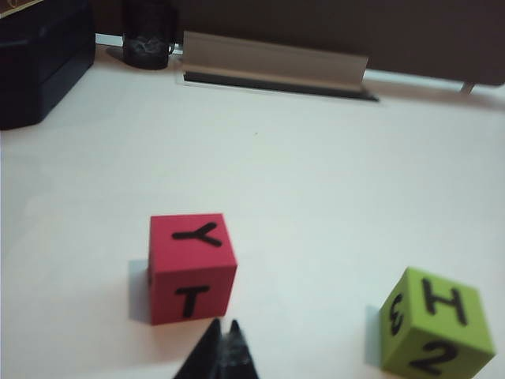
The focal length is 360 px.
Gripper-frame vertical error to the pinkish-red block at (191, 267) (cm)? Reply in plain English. In gripper coordinates, the vertical correction needed to align with the pinkish-red block at (191, 267) is 6.4 centimeters down.
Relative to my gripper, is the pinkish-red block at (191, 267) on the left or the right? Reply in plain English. The side of the gripper that the pinkish-red block at (191, 267) is on is the left.
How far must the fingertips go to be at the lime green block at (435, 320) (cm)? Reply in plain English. The lime green block at (435, 320) lies roughly 17.7 centimeters from the fingertips.
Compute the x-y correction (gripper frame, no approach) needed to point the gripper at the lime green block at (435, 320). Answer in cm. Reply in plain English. To line the gripper up with the lime green block at (435, 320) in its own frame, it should move 11.6 centimeters right and 9.7 centimeters down.
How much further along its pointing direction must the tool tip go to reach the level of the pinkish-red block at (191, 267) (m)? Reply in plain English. The forward offset of the pinkish-red block at (191, 267) from the gripper's fingertips along the approach axis is 0.099 meters.
